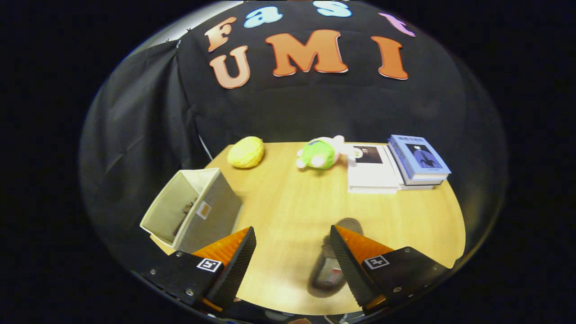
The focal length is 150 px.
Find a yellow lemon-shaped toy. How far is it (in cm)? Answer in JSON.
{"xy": [246, 151], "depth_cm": 58.5}
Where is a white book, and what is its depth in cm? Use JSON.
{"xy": [372, 176], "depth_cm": 42.2}
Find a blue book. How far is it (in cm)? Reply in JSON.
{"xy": [416, 159], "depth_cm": 34.6}
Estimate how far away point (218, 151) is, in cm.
113.3
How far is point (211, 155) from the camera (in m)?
1.178
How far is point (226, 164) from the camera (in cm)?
69.2
